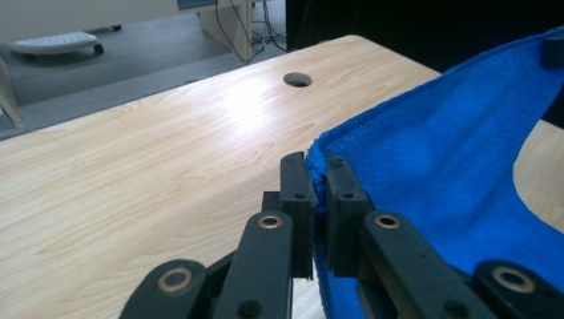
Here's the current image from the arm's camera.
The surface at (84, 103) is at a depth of 132.4 cm.
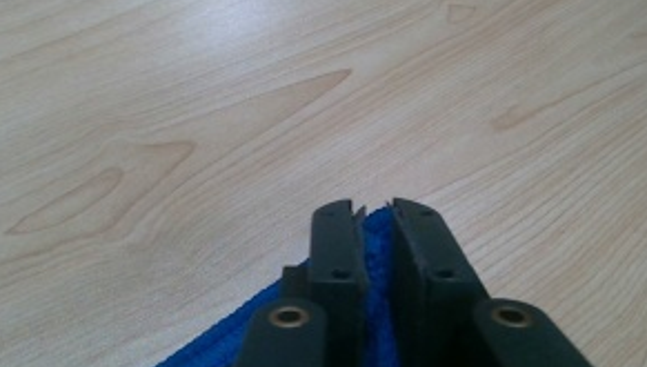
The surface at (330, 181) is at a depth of 17.0 cm.
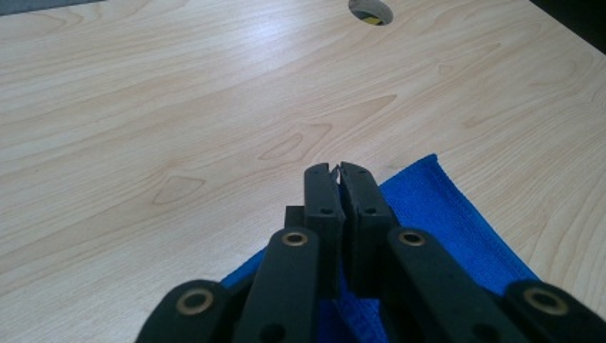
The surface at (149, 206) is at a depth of 17.3 cm.
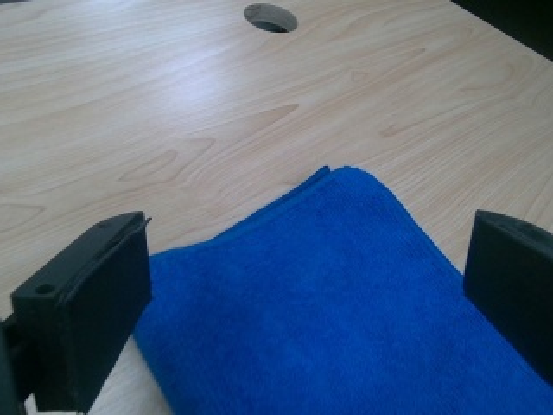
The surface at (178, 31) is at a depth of 29.1 cm.
